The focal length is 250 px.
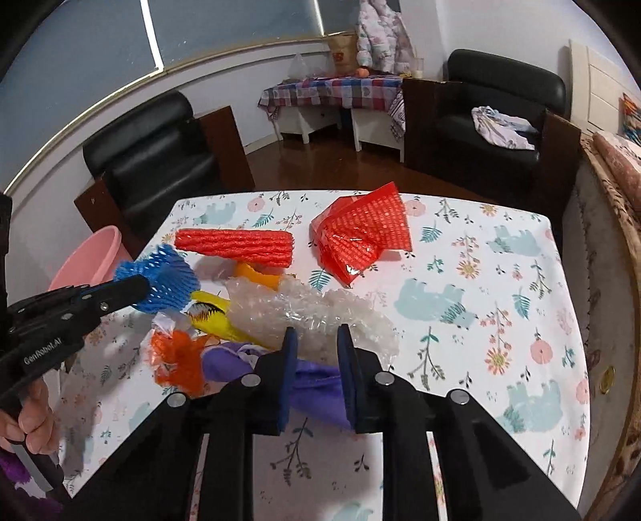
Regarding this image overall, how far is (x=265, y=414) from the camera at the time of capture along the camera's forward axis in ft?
0.21

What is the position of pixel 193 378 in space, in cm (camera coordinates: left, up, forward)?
(8.5, -7.3, 14.2)

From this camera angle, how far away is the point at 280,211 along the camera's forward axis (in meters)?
0.28

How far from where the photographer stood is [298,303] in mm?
138

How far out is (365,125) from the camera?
1.33 meters

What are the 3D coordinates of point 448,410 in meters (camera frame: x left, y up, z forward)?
(-0.041, -0.044, 0.061)

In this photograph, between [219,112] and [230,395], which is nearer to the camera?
[230,395]

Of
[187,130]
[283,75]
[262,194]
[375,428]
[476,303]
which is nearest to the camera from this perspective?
[375,428]

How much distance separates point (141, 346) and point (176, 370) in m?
0.09

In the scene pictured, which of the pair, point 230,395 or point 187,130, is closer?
point 230,395

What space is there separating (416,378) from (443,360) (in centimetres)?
2.2

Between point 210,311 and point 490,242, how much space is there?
257 mm

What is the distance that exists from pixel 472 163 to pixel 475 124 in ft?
0.64

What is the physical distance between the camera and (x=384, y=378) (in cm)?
7.6

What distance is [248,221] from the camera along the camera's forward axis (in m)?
0.28

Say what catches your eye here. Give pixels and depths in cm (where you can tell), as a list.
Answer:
- orange mesh scrap [180, 357]
- yellow wrapper [212, 317]: 17.0 cm
- crumpled bubble wrap [313, 313]: 13.5 cm
- purple wrapper [317, 385]: 12.2 cm

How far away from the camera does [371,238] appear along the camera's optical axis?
0.19 m

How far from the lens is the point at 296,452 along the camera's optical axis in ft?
0.39
